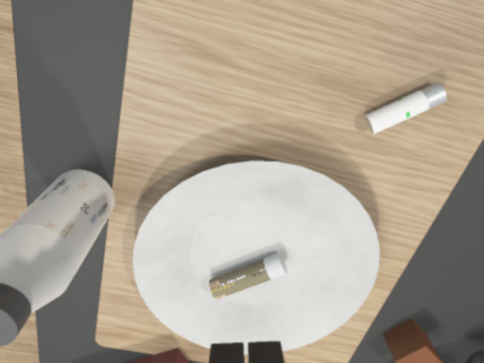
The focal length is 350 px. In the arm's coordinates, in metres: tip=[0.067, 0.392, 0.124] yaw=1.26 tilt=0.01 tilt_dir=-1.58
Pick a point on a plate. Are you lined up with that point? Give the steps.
Plate: at (246, 233)
Where the gripper would land: (240, 163)
Gap right in the picture ≈ 0.003 m
Gap up in the picture ≈ -0.072 m
Picture right, in the arm's axes = (cos(yaw), sin(yaw)) = (cos(1.26), sin(1.26)) = (0.306, 0.952)
Picture up, in the arm's axes = (-sin(yaw), cos(yaw)) = (-0.952, 0.306)
Move = gap right * picture right + gap up * picture up = 0.003 * (0.306, 0.952) + (-0.072) * (-0.952, 0.306) = (0.069, -0.019) m
Goal = tip + move = (0.067, 0.392) + (0.069, -0.019) = (0.136, 0.373) m
Length of the move = sqrt(0.069^2 + (-0.019)^2) = 0.072 m
Lined up (within 0.02 m)? 0.072 >= 0.02, so no
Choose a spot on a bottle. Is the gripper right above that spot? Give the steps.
Bottle: at (49, 246)
Where the gripper would land: (240, 163)
Gap right in the picture ≈ -0.106 m
Gap up in the picture ≈ -0.018 m
Picture right, in the arm's axes = (cos(yaw), sin(yaw)) = (cos(1.26), sin(1.26)) = (0.306, 0.952)
Picture up, in the arm's axes = (-sin(yaw), cos(yaw)) = (-0.952, 0.306)
Move = gap right * picture right + gap up * picture up = -0.106 * (0.306, 0.952) + (-0.018) * (-0.952, 0.306) = (-0.015, -0.106) m
Goal = tip + move = (0.067, 0.392) + (-0.015, -0.106) = (0.052, 0.286) m
Length of the move = sqrt((-0.015)^2 + (-0.106)^2) = 0.107 m
Lined up (within 0.02 m)? 0.107 >= 0.02, so no
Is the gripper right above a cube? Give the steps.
Cube: at (410, 344)
Where the gripper would land: (240, 163)
Gap right in the picture ≈ 0.152 m
Gap up in the picture ≈ -0.191 m
Picture right, in the arm's axes = (cos(yaw), sin(yaw)) = (cos(1.26), sin(1.26)) = (0.306, 0.952)
Picture up, in the arm's axes = (-sin(yaw), cos(yaw)) = (-0.952, 0.306)
Move = gap right * picture right + gap up * picture up = 0.152 * (0.306, 0.952) + (-0.191) * (-0.952, 0.306) = (0.228, 0.086) m
Goal = tip + move = (0.067, 0.392) + (0.228, 0.086) = (0.295, 0.478) m
Length of the move = sqrt(0.228^2 + 0.086^2) = 0.244 m
Lined up (within 0.02 m)? 0.244 >= 0.02, so no
